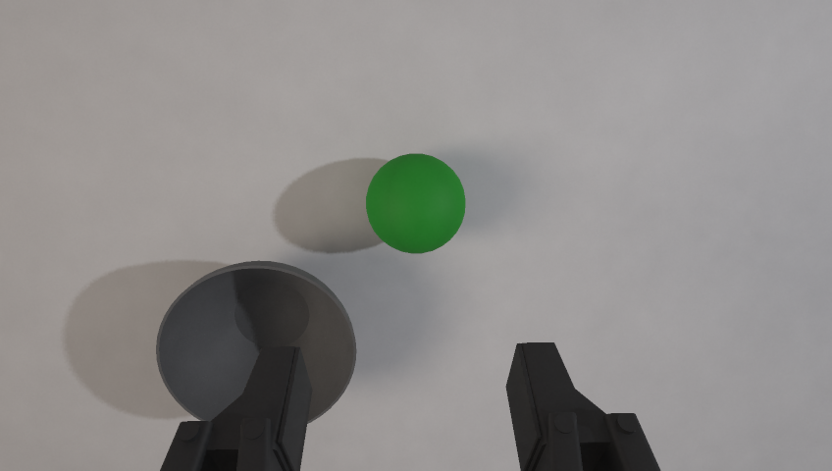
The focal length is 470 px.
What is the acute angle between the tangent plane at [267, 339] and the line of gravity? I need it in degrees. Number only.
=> 90
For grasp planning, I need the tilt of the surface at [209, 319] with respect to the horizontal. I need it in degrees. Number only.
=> 49
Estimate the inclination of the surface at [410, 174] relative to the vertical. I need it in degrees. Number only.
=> 41
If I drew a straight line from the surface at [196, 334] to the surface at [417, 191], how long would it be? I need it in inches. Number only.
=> 7
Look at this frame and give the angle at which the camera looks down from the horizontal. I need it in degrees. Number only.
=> 71
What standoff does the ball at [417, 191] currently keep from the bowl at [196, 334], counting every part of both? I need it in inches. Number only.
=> 2
